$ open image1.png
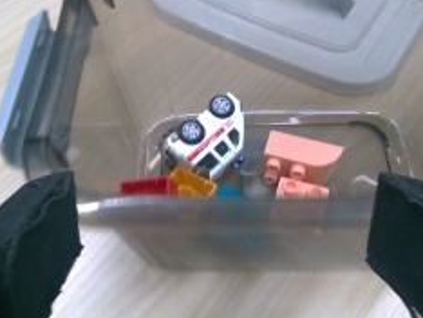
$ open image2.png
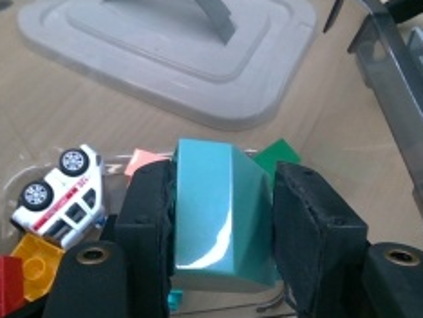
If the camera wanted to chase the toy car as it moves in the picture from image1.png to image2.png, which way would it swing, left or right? left
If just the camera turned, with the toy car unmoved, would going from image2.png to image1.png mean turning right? no
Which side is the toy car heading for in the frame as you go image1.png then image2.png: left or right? left
